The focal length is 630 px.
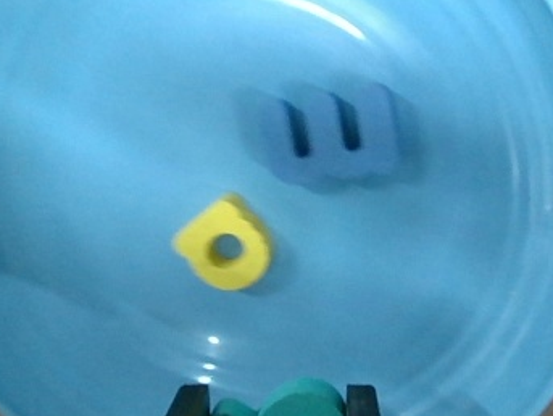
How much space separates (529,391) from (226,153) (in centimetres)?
10.5

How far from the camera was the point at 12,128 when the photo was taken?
0.19 metres

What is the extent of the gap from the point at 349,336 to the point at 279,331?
21mm

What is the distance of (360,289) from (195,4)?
3.67 inches

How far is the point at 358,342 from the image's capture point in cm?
18.8

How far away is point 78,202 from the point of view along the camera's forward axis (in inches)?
7.65

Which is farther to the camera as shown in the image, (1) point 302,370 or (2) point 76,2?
(1) point 302,370

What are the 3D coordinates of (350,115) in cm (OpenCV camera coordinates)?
(2.0, -2.5, 16.9)

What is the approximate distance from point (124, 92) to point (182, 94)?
17mm

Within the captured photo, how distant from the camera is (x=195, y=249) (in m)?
0.18

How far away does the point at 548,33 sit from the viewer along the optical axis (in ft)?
0.46

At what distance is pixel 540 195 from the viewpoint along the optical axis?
0.16 meters

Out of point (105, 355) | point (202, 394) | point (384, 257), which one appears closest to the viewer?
point (202, 394)

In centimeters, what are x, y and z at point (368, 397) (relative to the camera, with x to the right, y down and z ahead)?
(2.2, 4.6, 15.2)

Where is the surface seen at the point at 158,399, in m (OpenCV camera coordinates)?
(-0.037, 0.061, 0.205)

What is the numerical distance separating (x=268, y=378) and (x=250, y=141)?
2.97 inches

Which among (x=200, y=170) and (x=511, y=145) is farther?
(x=200, y=170)

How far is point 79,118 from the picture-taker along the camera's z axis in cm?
18.6

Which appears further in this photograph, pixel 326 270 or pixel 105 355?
pixel 105 355

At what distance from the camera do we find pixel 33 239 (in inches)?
7.86

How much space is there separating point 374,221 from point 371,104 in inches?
1.35

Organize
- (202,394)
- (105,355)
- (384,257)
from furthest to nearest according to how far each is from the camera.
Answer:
(105,355) → (384,257) → (202,394)

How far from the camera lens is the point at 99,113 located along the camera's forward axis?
0.18 metres
